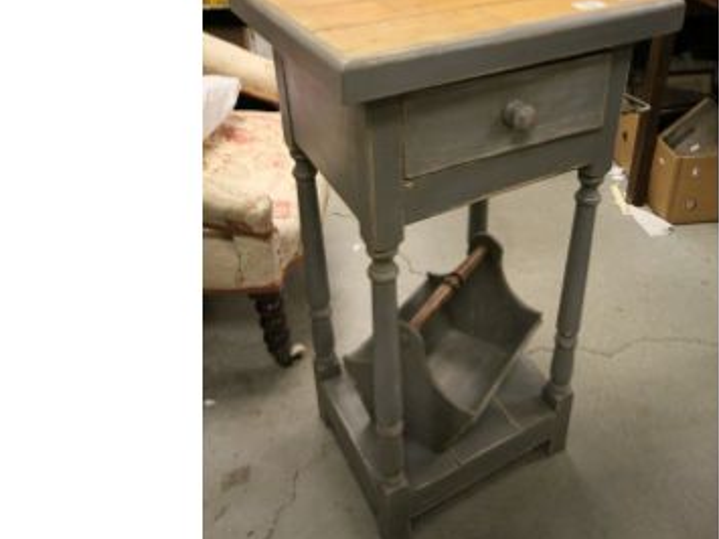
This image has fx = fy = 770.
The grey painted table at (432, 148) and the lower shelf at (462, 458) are fifty-nine centimetres apart.
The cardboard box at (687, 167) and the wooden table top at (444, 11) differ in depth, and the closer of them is the wooden table top.
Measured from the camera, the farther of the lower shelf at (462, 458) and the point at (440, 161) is the lower shelf at (462, 458).
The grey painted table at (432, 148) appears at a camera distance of ninety centimetres.
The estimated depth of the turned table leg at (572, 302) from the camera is one hundred twenty-one centimetres.
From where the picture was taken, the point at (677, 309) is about one hundred seventy-five centimetres away.
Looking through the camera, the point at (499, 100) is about ninety-two centimetres away.
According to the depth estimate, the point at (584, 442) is one hundred forty-one centimetres from the camera.
